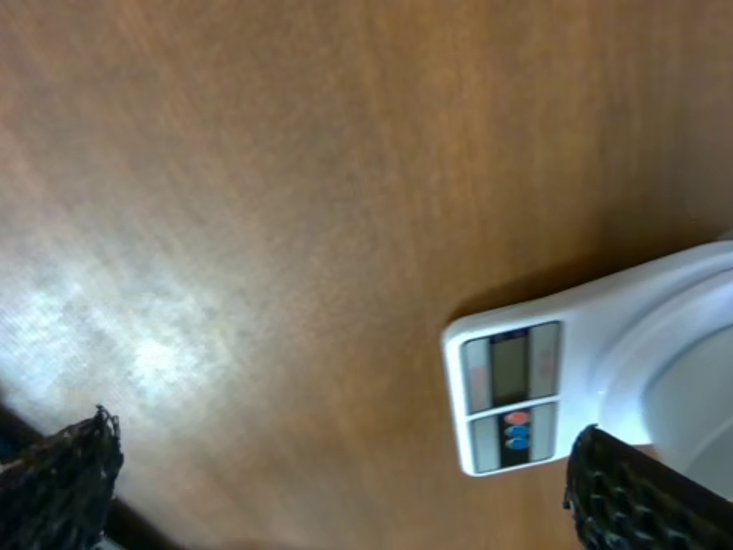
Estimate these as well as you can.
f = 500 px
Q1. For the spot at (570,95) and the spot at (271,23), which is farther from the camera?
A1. spot at (570,95)

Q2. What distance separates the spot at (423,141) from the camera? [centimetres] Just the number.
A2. 21.1

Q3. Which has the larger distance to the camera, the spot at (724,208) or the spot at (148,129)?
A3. spot at (724,208)

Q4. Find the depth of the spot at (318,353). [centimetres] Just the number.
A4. 26.8

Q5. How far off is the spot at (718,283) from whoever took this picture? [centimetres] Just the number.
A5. 26.3

